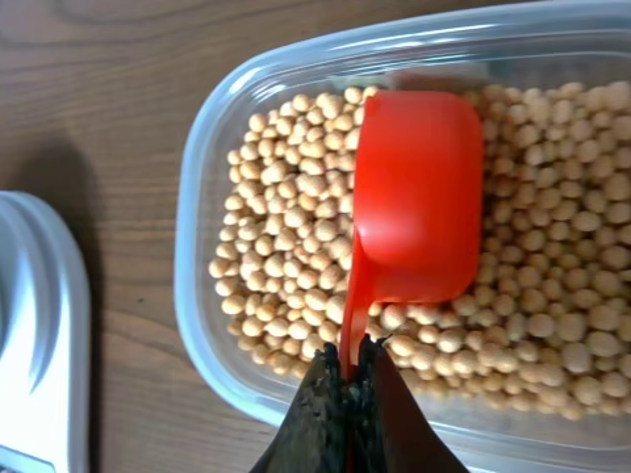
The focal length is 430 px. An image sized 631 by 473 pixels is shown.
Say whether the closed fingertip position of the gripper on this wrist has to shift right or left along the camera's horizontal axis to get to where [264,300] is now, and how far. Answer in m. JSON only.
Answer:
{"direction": "left", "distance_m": 0.022}

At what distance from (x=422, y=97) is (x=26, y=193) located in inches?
10.97

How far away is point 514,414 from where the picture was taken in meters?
0.12

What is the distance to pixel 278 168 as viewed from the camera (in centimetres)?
14.6

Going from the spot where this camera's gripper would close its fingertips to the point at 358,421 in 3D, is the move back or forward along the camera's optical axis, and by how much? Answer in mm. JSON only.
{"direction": "back", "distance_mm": 25}

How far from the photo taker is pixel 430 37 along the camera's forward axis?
112 mm

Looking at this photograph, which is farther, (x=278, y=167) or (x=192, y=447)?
(x=192, y=447)

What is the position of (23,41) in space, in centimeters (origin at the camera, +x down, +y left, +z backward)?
(-14.3, 21.3, -32.0)

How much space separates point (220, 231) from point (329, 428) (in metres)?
0.10

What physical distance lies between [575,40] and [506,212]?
1.82 inches

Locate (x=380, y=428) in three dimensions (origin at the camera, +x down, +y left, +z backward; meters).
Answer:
(0.028, -0.009, -0.061)

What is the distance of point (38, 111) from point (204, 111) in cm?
23.4

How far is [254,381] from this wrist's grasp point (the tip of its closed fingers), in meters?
0.05

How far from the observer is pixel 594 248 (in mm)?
110

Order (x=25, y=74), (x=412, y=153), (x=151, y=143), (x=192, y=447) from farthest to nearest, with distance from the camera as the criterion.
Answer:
(x=25, y=74) → (x=151, y=143) → (x=192, y=447) → (x=412, y=153)

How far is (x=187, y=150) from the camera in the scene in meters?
0.15

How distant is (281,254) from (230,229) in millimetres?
20

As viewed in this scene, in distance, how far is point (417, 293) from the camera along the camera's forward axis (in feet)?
0.37

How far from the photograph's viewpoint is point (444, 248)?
0.344ft

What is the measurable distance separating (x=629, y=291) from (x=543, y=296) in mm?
21

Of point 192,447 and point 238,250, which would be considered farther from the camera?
point 192,447

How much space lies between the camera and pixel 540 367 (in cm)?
11.4

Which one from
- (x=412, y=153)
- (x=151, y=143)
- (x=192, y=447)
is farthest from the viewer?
(x=151, y=143)

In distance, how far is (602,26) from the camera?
0.310 feet

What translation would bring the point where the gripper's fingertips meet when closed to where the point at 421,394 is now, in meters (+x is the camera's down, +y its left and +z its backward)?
(0.013, -0.026, -0.030)

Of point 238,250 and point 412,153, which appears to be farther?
point 238,250

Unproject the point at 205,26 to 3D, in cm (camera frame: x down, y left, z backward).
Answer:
(-11.7, 6.1, -24.0)
